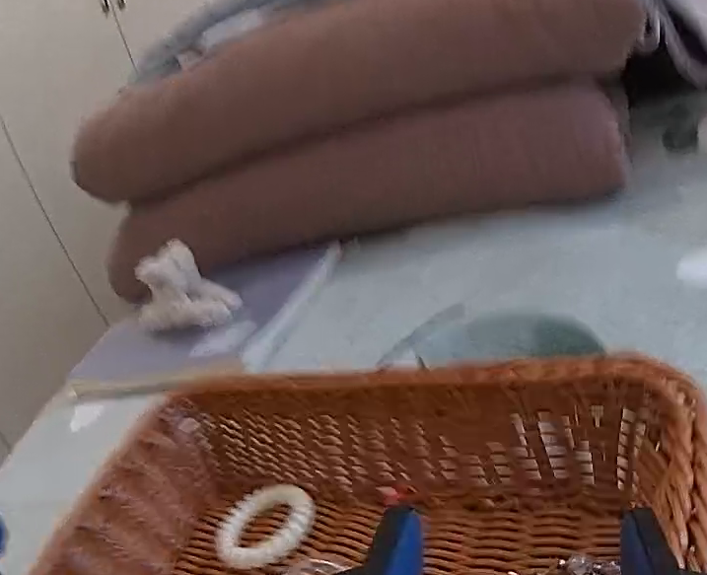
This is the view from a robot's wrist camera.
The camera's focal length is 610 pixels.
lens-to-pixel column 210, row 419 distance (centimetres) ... 33.0
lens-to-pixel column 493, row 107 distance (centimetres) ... 50.7
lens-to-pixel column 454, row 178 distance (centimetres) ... 52.4
